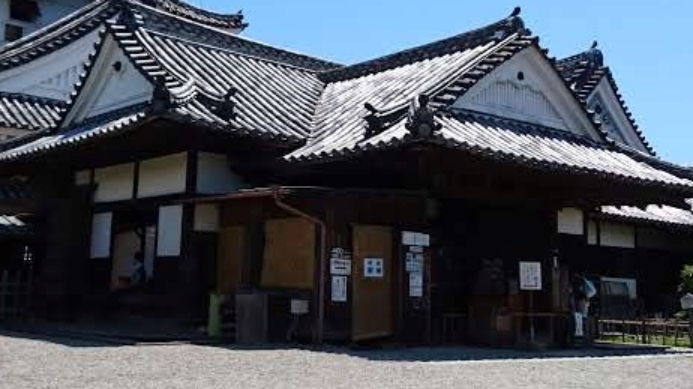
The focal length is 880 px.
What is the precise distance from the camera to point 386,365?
12.1m

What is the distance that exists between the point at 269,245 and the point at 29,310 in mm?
7981

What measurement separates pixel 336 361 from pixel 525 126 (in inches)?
328

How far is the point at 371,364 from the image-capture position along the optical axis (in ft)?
40.1

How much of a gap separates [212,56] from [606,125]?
17681 mm

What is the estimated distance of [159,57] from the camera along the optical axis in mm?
19020

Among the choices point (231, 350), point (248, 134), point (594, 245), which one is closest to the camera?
point (231, 350)

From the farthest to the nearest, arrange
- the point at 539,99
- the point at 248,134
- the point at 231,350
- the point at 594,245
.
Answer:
the point at 594,245 > the point at 539,99 > the point at 248,134 > the point at 231,350

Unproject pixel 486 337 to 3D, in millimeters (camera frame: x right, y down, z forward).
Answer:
(2558, 2605, 16439)

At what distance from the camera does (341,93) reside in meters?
21.3

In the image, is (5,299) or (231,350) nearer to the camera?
(231,350)

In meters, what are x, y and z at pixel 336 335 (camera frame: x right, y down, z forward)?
(-0.17, 2.33, 14.66)

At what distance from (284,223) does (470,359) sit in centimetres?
404

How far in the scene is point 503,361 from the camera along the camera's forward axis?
13849 millimetres

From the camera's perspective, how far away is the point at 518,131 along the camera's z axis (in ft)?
59.4

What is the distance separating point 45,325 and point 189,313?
15.2 feet

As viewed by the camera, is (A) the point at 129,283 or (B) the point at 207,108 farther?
(A) the point at 129,283

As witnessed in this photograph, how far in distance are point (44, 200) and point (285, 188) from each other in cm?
1016

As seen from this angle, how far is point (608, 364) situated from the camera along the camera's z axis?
47.8 ft

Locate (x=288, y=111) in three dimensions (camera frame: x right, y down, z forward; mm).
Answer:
(-1273, -1812, 19097)

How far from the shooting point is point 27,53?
27347mm

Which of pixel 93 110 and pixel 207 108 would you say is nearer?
pixel 207 108

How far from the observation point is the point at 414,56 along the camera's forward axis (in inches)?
835
